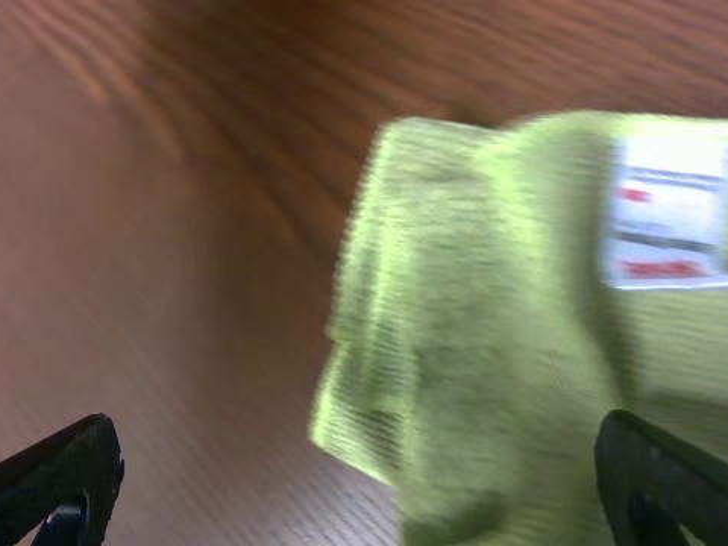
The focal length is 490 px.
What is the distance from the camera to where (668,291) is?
0.135 metres

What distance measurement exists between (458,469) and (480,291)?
0.048 metres

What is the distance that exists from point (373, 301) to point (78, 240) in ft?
0.499

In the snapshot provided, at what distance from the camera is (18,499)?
0.220 feet

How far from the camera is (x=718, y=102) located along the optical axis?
0.470 feet

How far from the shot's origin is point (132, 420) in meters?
0.184

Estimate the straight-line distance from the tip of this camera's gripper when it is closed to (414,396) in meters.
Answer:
0.045

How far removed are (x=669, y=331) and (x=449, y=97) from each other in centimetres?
10.1

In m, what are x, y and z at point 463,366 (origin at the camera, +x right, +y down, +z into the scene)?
(0.027, 0.026, 0.136)

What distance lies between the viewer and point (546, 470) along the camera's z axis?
5.04 inches

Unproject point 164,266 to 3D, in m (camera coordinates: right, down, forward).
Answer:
(-0.081, -0.003, 0.197)

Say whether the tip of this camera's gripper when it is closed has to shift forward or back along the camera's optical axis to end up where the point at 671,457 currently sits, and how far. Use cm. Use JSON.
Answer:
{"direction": "back", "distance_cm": 1.9}

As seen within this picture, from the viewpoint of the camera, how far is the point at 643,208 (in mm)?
134

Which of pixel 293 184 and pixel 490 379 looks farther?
pixel 293 184

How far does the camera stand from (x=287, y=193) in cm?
18.5

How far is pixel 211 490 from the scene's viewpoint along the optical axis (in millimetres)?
167

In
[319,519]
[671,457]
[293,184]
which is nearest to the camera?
[671,457]

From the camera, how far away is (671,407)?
129 mm

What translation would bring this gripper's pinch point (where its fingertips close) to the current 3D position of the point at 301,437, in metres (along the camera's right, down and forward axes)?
(-0.018, 0.020, 0.066)

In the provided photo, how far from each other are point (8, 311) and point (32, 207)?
51mm

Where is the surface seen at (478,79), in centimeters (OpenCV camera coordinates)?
(3.9, -6.7, 17.0)

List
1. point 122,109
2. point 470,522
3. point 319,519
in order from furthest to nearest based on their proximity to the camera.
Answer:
point 122,109 → point 319,519 → point 470,522

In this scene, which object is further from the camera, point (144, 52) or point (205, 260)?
point (144, 52)

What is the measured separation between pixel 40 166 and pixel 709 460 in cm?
28.0

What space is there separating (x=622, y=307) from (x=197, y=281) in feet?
0.477

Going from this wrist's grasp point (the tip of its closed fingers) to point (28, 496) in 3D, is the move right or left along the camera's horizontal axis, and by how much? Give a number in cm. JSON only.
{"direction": "left", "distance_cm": 4.5}

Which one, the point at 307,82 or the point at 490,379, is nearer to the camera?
the point at 490,379
